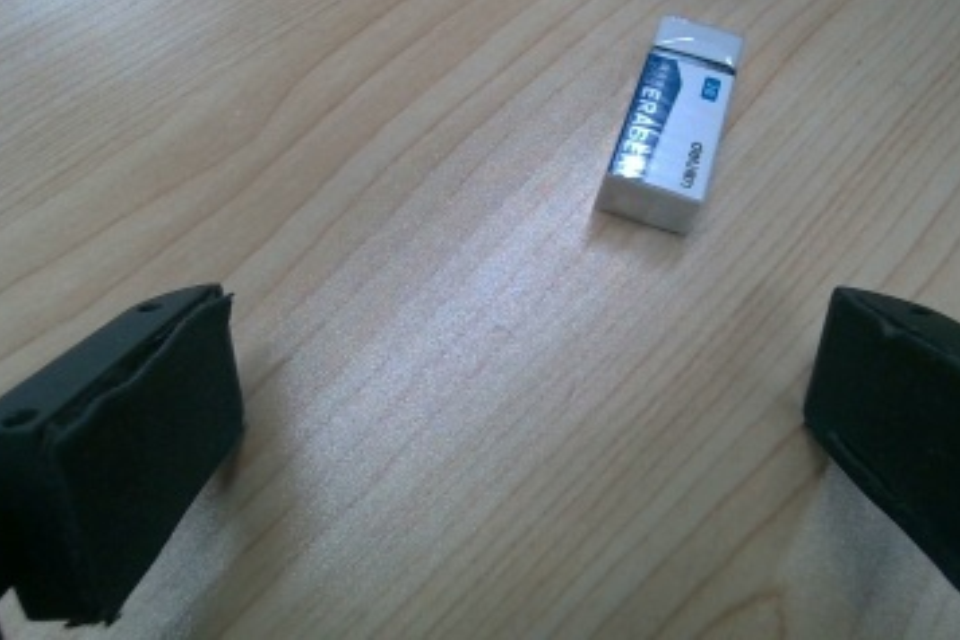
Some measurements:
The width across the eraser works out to 1.7 cm.
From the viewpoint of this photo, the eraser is 10.6 cm away.
